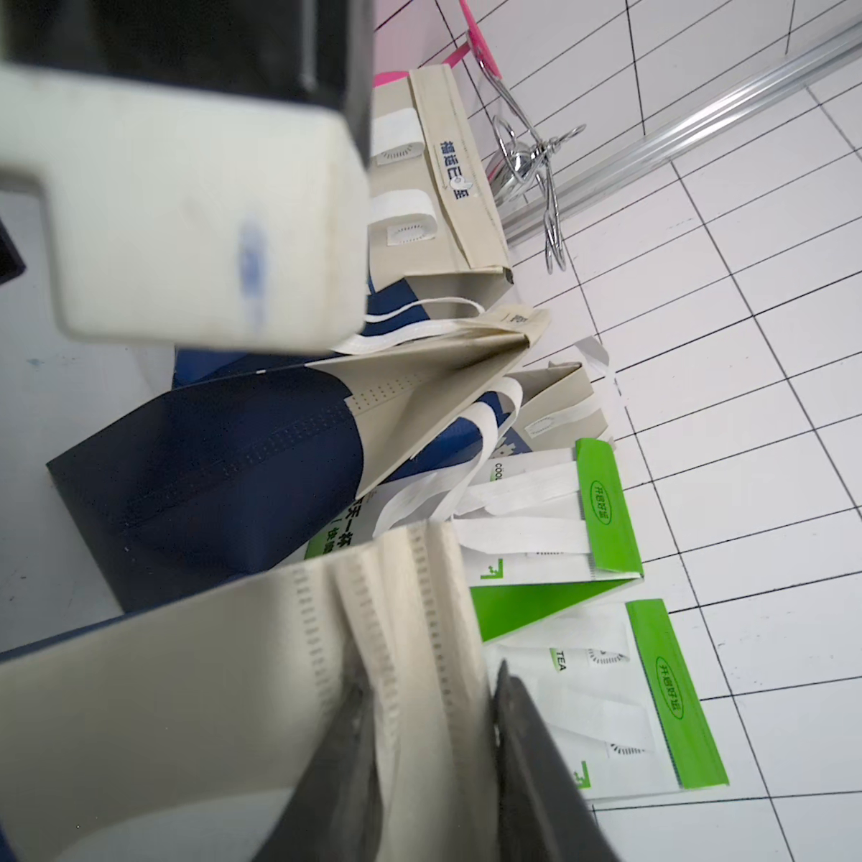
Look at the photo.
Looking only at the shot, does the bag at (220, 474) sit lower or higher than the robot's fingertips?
higher
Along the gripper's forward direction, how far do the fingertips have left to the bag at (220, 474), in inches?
5.7
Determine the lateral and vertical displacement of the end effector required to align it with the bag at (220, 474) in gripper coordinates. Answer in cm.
left 10.9, then down 3.8
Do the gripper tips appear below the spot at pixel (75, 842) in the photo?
no
